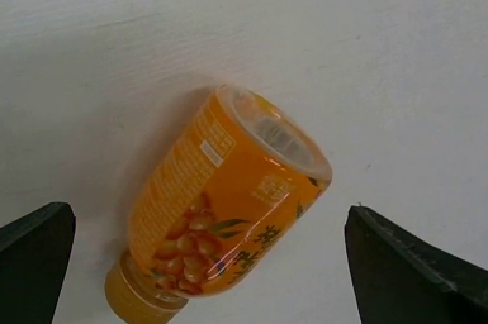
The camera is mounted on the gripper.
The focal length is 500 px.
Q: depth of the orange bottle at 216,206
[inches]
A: About 7.6 inches.
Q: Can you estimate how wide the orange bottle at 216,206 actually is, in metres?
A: About 0.060 metres.
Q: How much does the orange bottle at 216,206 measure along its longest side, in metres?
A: About 0.122 metres.
